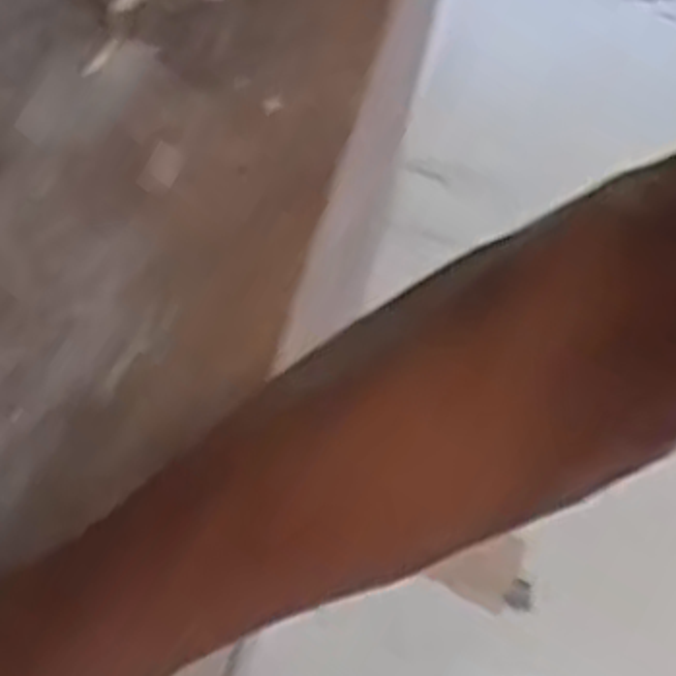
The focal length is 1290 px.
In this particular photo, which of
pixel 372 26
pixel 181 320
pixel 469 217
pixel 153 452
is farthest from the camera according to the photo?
pixel 469 217

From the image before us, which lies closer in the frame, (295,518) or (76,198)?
(295,518)

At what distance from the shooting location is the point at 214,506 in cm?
40.8

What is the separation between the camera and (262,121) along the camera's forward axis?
2.167 feet

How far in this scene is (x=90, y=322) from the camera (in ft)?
1.923

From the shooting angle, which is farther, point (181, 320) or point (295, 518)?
point (181, 320)

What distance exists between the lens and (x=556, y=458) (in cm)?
38.8

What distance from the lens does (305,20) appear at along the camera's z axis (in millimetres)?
701

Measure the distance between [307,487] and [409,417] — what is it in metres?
0.041

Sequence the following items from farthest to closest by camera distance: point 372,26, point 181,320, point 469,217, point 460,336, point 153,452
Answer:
point 469,217 > point 372,26 > point 181,320 > point 153,452 > point 460,336

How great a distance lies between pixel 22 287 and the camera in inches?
23.23

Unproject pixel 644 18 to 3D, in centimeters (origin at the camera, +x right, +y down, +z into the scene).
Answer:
(50.1, -52.5, 214.4)

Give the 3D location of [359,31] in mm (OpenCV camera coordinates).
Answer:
(12, -168, 706)

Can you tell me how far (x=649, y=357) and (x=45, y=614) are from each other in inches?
7.94

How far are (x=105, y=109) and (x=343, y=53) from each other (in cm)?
13.5

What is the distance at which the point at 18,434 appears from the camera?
541mm

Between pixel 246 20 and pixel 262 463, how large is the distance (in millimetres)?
376

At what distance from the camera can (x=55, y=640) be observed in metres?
0.408

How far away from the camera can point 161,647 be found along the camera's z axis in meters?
0.413

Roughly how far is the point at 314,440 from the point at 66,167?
0.285 m

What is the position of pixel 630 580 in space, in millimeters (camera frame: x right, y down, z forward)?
(267, 222, 1225)

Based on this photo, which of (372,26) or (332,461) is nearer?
(332,461)
